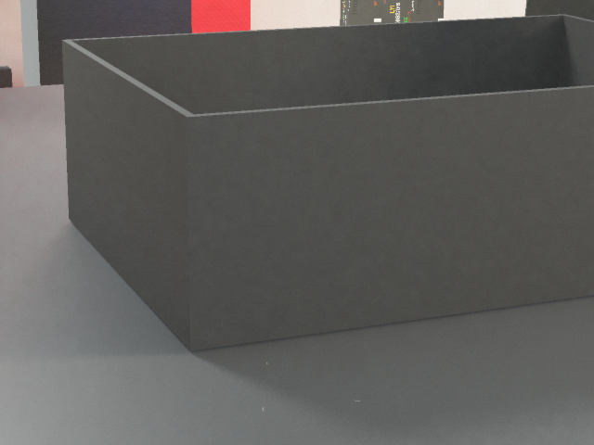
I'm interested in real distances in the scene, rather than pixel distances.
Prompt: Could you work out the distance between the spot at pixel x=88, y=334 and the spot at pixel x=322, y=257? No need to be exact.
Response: Around 13 centimeters, point to point.

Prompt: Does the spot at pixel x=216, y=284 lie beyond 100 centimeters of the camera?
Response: no

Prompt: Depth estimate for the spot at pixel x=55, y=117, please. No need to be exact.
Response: About 126 centimeters from the camera.

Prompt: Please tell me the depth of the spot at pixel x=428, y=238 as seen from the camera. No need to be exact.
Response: Roughly 74 centimeters from the viewpoint.

